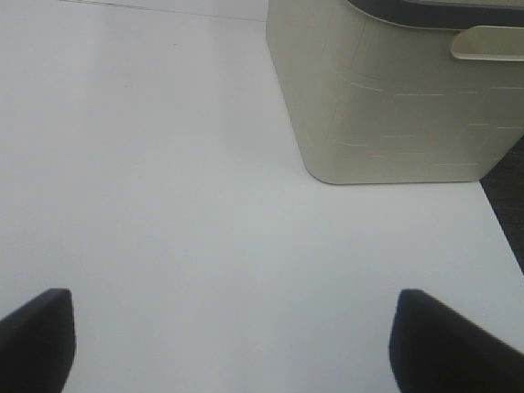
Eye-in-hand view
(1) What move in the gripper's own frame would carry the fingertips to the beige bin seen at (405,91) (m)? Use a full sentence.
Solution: To land the fingertips on the beige bin, translate the gripper 0.146 m right, 0.024 m up and 0.281 m forward.
